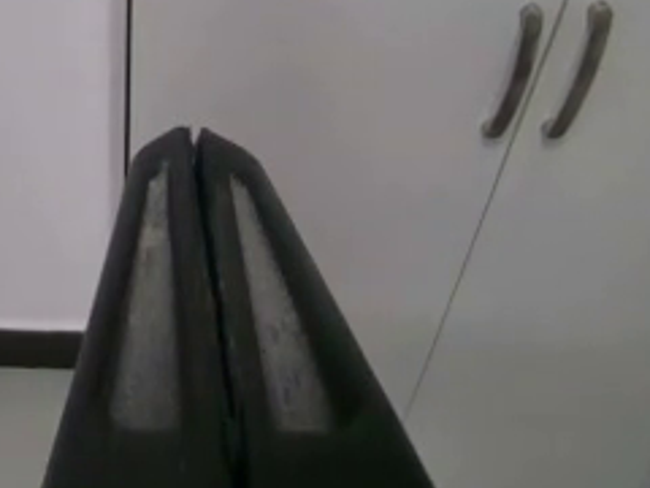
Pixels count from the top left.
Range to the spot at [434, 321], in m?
Around 0.831 m.
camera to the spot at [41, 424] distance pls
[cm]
121.9 cm, roughly.
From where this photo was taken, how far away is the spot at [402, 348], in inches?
Depth: 33.5 in.
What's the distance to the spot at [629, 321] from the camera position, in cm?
Estimated at 85.7 cm.
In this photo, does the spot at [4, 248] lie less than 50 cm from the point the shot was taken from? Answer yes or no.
no
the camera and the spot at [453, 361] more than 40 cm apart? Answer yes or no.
yes
